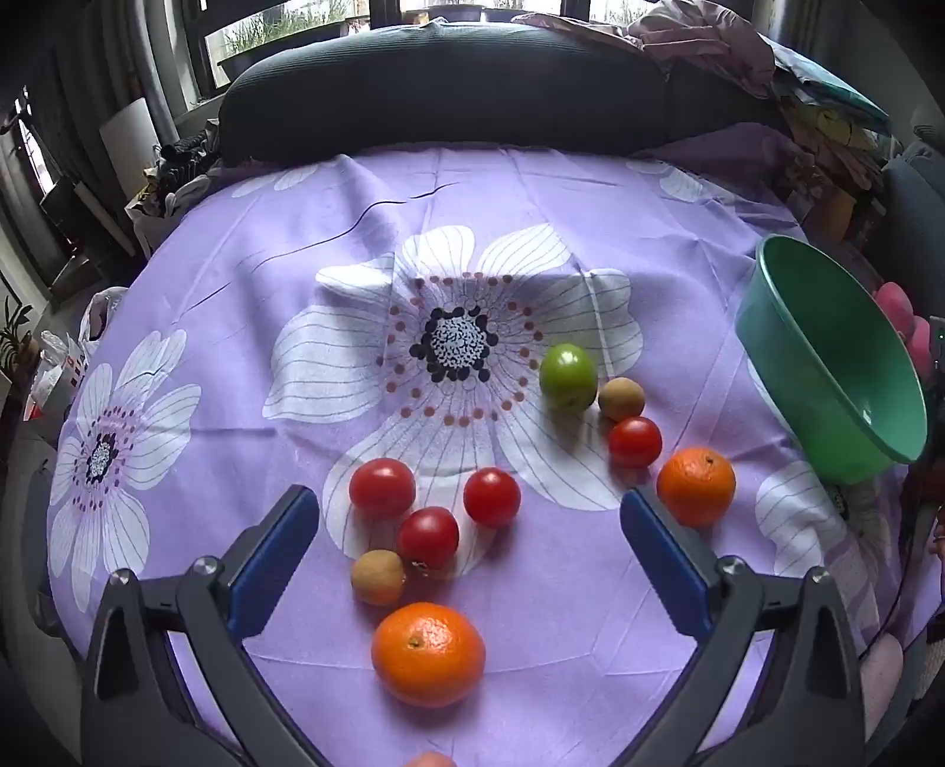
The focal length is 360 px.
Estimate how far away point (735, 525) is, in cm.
14.5
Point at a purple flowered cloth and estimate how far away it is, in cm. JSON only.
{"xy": [248, 248], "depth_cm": 28.4}
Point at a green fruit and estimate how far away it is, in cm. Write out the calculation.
Pixel: (569, 378)
Edge pixels: (539, 379), (598, 379)
Size in the image = 598 - 539 = 59 px
True size ≈ 3.1 cm
Depth = focal length · true size / size in the image = 360 · 3.1 / 59 = 18.9 cm
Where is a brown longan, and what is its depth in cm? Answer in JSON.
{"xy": [378, 577], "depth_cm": 13.1}
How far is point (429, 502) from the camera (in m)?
0.170
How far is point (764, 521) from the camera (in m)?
0.136
